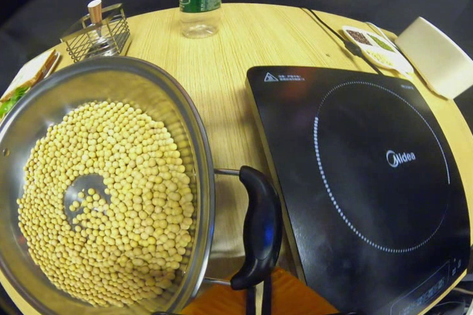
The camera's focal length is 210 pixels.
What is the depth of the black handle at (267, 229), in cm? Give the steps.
True size: about 2.2 cm
Edges: (244, 228), (282, 231)
Size in the image = sqrt((282 - 244)^2 + (231 - 228)^2) = 38 px
Depth = focal length * true size / size in the image = 210 * 2.2 / 38 = 12.2 cm
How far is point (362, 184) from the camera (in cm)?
14.5
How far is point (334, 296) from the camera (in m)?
0.115
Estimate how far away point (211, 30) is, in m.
0.240
